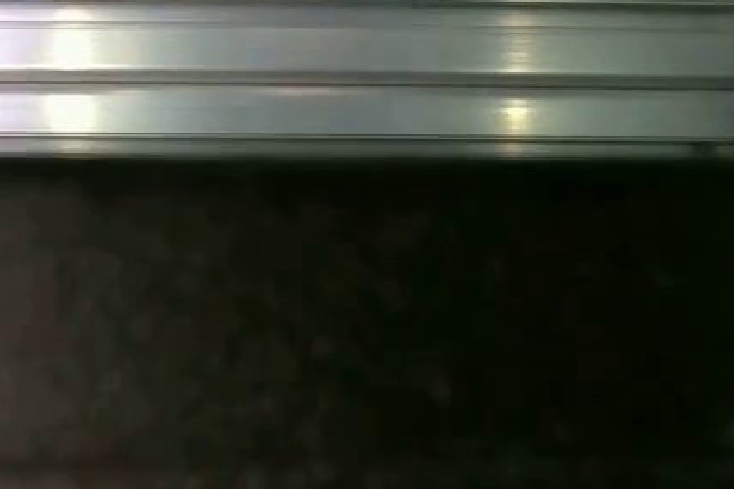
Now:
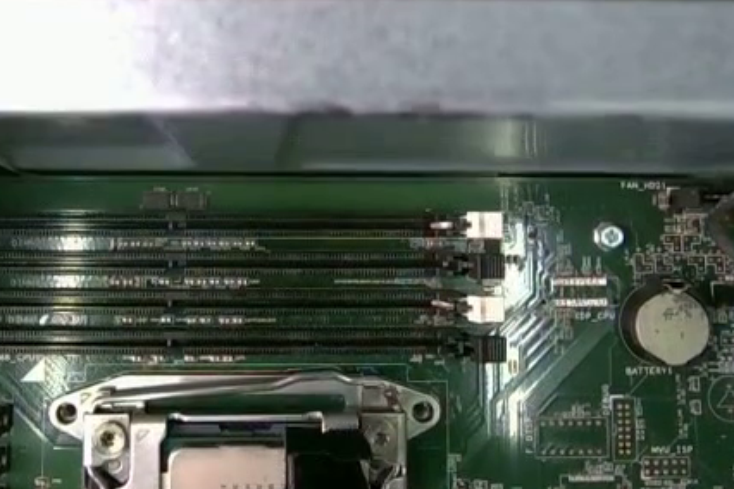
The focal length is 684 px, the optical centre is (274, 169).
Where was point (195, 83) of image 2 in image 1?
out of view
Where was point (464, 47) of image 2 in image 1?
out of view
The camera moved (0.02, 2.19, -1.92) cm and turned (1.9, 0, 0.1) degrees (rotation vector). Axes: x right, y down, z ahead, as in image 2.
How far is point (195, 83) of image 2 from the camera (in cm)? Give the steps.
Same point in image 1: out of view, so can't triangulate
Estimated depth ≈ 3.7 cm
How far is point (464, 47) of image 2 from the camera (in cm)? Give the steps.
Same point in image 1: out of view, so can't triangulate
Estimated depth ≈ 3.8 cm
